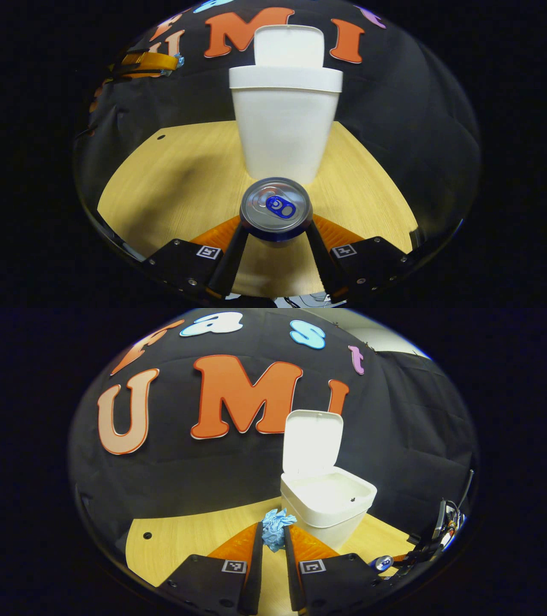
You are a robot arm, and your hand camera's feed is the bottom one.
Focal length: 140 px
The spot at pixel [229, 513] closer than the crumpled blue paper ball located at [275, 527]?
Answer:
no
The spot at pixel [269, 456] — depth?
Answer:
The depth is 51.7 centimeters.
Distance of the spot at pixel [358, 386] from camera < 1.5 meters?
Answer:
yes
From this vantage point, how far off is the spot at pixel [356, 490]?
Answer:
Depth: 35.0 centimeters.
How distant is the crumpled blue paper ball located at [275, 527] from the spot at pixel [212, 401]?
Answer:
Best guess: 38.8 centimeters.
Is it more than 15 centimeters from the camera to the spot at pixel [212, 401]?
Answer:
yes
